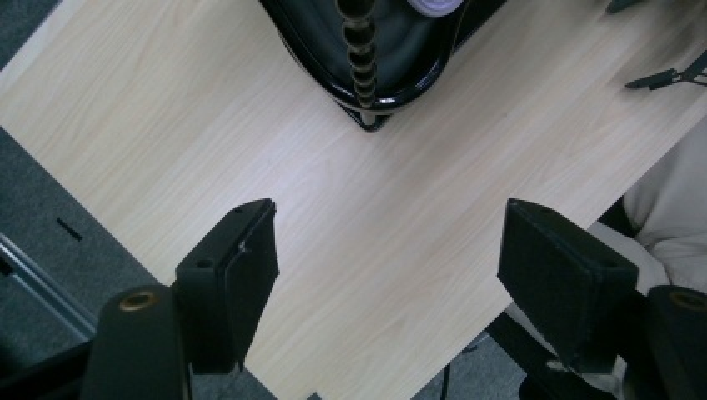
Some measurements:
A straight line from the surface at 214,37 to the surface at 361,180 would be 8.9 inches long.
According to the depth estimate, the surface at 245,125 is 15.8 inches from the camera.
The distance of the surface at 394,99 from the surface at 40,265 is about 50.7 inches.
